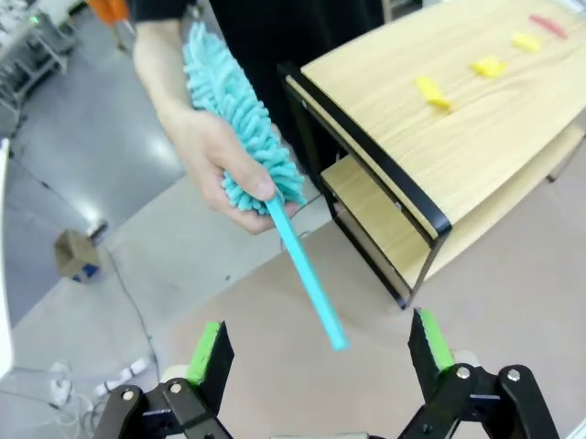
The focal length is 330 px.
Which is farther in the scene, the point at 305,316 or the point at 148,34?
the point at 305,316

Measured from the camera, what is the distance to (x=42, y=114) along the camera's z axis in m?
2.80

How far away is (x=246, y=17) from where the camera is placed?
503 mm

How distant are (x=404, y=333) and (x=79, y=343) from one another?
6.438 feet

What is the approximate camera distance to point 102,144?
2191mm

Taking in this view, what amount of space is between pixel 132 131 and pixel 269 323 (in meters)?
2.13

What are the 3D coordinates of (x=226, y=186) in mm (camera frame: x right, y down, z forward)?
(-58, -32, 272)

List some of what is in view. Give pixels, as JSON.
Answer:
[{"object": "duster", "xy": [242, 136]}, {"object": "bare handle", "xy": [306, 274]}]

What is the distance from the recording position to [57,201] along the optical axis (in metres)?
2.11

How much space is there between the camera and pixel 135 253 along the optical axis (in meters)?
1.76

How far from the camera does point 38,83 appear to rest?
3185 mm

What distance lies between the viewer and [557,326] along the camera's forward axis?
0.42 meters

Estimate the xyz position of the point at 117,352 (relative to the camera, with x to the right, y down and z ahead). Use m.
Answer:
(-0.985, 0.704, 1.554)

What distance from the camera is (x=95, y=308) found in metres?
1.70

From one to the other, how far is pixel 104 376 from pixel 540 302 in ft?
6.47

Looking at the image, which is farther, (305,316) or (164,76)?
(305,316)

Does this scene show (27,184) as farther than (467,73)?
Yes

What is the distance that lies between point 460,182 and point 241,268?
141.8cm
